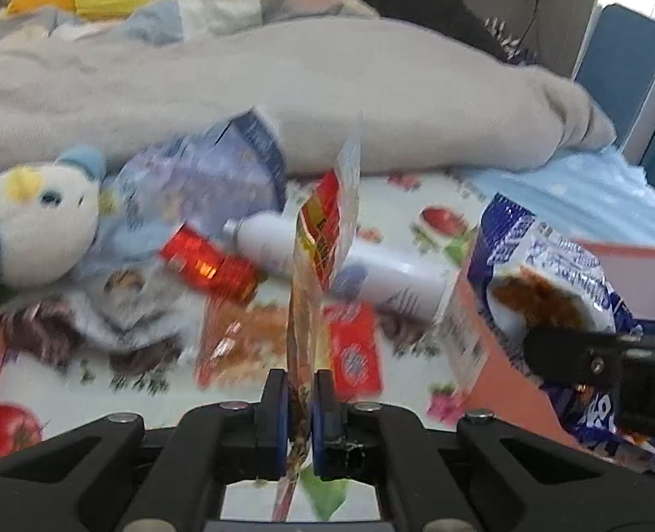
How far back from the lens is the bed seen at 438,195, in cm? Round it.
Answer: Approximately 72 cm
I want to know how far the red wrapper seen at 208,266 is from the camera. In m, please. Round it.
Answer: Approximately 0.50 m
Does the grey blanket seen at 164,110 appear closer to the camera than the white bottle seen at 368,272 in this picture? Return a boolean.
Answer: False
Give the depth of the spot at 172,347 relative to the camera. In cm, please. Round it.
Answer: Approximately 43 cm
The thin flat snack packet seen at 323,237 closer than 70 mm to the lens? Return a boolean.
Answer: False
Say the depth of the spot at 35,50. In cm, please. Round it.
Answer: Approximately 69 cm
